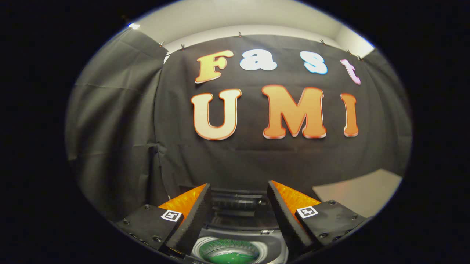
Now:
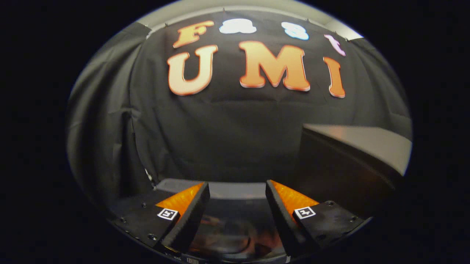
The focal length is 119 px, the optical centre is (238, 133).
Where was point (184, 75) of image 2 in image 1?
[209, 120]
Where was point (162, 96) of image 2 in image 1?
[187, 136]
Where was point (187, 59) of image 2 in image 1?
[211, 100]
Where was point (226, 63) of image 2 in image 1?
[250, 109]
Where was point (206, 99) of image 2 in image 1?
[231, 147]
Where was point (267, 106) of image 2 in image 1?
[286, 155]
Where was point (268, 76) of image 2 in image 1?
[289, 127]
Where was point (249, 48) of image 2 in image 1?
[271, 94]
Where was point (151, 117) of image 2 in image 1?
[177, 154]
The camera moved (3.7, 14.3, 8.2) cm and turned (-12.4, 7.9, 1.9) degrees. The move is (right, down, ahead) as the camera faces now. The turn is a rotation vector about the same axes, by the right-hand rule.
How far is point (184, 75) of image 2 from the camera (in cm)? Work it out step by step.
In image 1: (209, 120)
Lens distortion: too large to triangulate
Depth by eye ~ 53.5 cm
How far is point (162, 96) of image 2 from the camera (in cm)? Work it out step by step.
In image 1: (187, 136)
Lens distortion: too large to triangulate
Depth by eye ~ 57.2 cm
